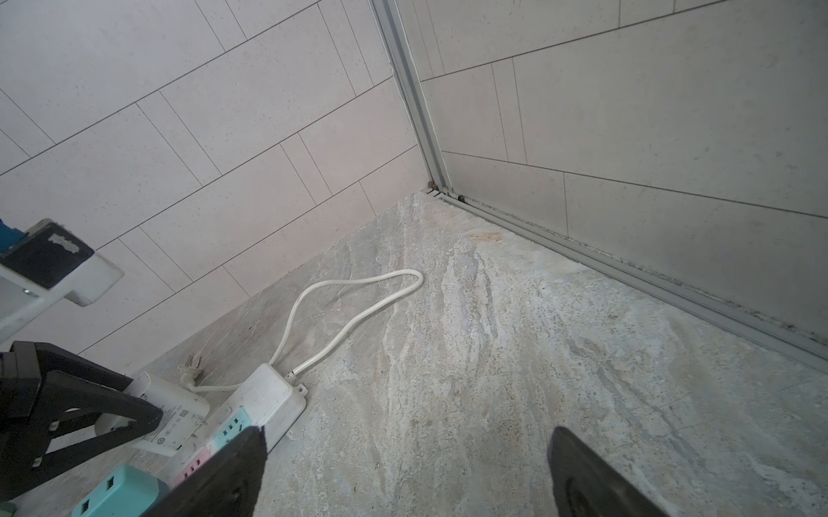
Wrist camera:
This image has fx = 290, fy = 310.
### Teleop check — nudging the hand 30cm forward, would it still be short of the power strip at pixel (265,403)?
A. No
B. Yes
A. No

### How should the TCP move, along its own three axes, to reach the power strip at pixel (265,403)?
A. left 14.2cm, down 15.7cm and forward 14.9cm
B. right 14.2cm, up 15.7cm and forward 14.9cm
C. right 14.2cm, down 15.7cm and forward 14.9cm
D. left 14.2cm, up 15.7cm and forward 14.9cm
A. left 14.2cm, down 15.7cm and forward 14.9cm

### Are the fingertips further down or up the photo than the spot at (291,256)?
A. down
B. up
A. down

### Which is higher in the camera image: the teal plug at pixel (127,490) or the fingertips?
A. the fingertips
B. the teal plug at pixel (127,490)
A. the fingertips

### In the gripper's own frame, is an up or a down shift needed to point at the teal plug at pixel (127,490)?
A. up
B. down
B. down

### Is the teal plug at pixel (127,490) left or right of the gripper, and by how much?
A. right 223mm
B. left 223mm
B. left 223mm

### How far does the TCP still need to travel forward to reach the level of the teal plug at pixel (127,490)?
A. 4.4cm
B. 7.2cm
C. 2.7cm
B. 7.2cm

